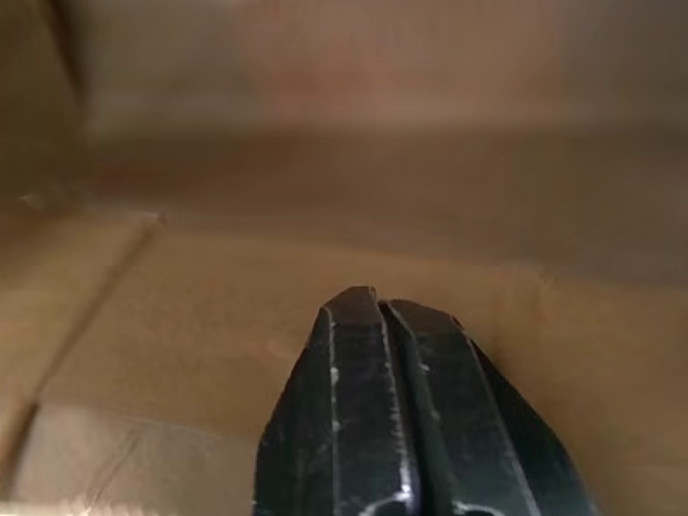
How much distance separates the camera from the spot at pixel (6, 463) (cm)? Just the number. 10.0
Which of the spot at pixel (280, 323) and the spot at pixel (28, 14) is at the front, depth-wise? spot at pixel (280, 323)
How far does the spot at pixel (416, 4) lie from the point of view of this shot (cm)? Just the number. 14.5
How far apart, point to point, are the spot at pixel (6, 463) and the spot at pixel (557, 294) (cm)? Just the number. 9.2
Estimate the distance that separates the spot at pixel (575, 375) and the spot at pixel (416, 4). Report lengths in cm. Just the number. 8.7
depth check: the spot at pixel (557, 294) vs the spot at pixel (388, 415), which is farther spot at pixel (557, 294)
